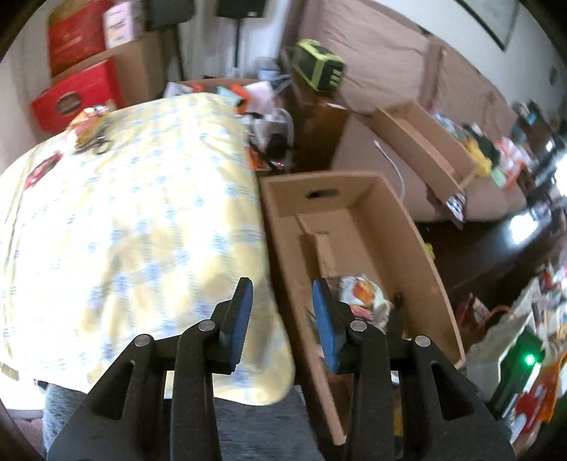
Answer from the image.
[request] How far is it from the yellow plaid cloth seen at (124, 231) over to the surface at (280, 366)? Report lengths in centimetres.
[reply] Best guess: 17.0 centimeters.
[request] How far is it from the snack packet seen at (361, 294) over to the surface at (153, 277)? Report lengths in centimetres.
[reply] Best guess: 26.8 centimeters.
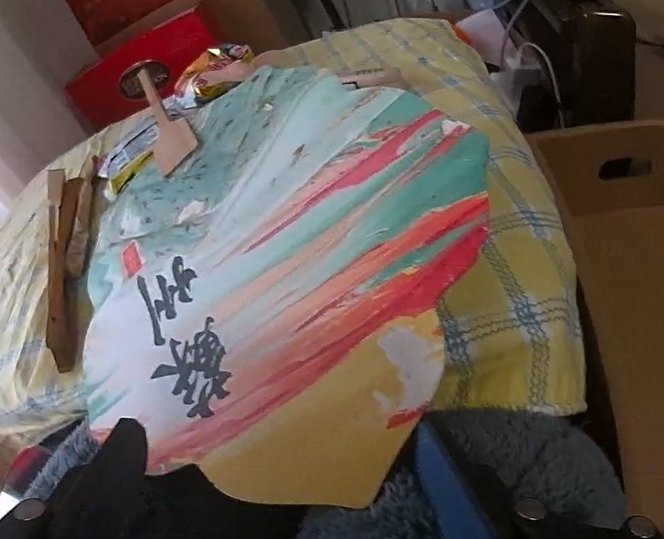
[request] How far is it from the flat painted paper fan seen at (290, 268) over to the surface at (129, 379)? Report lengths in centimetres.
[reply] Best guess: 8.3 centimeters.
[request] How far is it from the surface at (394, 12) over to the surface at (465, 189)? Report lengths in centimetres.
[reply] Best guess: 108.1 centimeters.
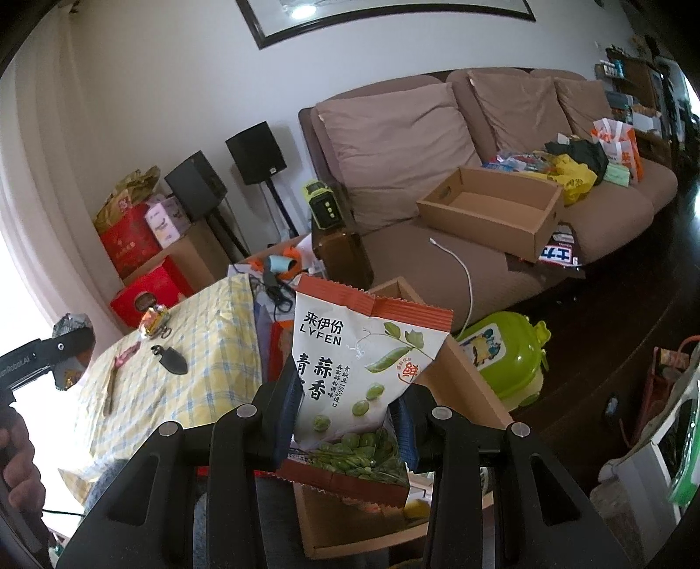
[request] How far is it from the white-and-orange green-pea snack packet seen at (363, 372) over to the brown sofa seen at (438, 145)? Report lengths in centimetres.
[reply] Best guess: 93.5 centimeters.
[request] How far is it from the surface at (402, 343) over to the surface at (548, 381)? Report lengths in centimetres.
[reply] Best guess: 83.8 centimeters.
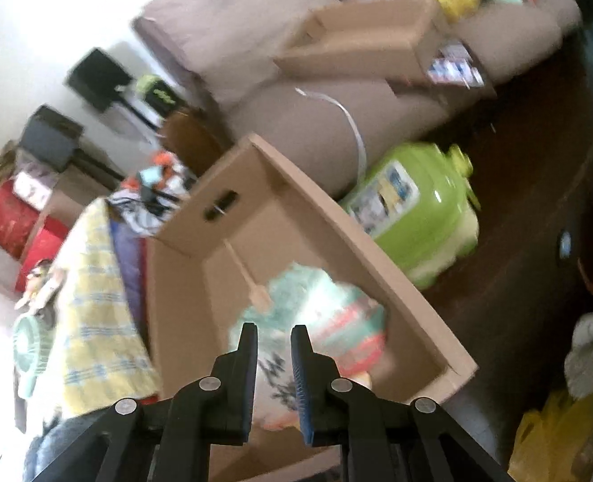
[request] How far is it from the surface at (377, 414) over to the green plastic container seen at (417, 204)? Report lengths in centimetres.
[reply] Best guess: 40.0 centimeters.
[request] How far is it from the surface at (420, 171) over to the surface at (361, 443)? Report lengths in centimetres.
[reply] Best guess: 44.7 centimeters.
